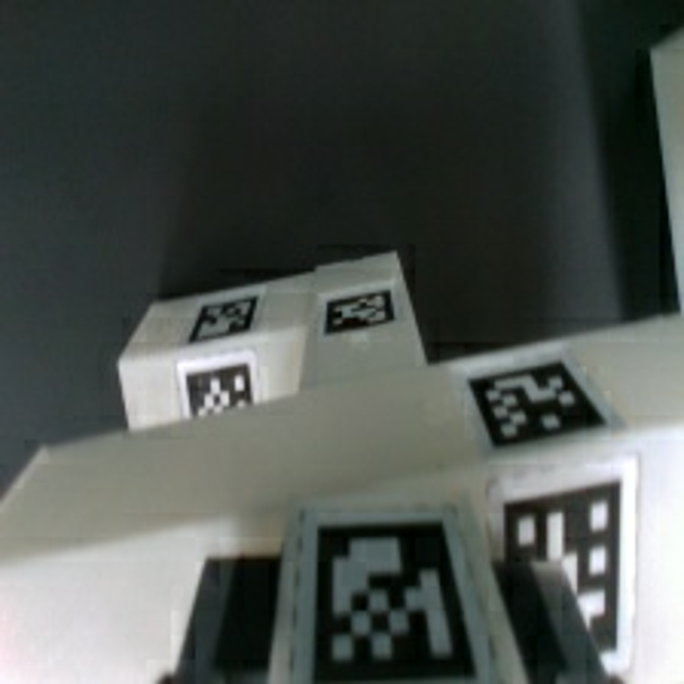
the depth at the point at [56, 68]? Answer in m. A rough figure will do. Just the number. 0.17
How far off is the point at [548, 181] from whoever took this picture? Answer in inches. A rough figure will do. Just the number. 7
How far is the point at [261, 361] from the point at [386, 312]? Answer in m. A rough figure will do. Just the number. 0.03
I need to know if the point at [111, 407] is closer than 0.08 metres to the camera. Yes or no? no
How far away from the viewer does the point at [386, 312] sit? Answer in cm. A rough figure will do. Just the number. 12
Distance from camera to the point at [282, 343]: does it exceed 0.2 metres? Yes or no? no
